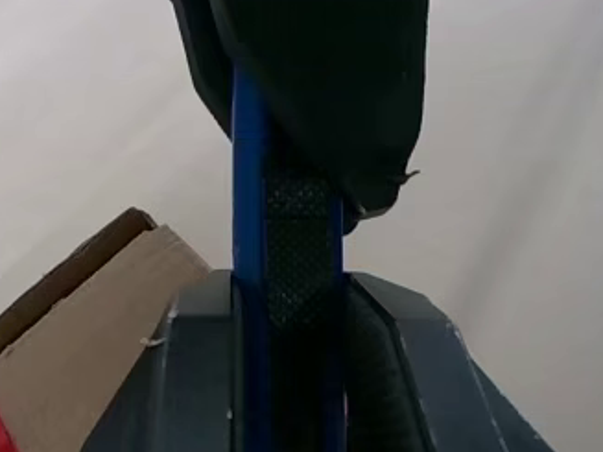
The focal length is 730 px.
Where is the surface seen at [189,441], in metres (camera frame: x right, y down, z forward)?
(-0.010, 0.019, 0.063)

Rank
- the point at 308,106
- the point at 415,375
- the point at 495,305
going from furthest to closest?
the point at 495,305, the point at 308,106, the point at 415,375

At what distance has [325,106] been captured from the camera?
10.2 cm

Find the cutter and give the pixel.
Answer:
(271, 268)

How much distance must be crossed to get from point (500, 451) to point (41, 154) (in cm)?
25.9

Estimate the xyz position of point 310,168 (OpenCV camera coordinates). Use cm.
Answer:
(0.1, -0.8, 10.2)

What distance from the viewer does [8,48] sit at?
13.72 inches

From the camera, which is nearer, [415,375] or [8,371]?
[415,375]

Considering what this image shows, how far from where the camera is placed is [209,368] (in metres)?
0.071

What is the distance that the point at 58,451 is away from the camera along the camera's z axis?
0.124 m

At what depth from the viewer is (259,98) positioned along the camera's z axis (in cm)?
10.3

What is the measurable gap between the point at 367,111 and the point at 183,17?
0.037 metres

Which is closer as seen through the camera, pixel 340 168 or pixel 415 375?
pixel 415 375

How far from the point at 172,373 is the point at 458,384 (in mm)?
28

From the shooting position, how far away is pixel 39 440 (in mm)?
126

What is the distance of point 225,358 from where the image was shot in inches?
2.84

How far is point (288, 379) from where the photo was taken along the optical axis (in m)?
0.092
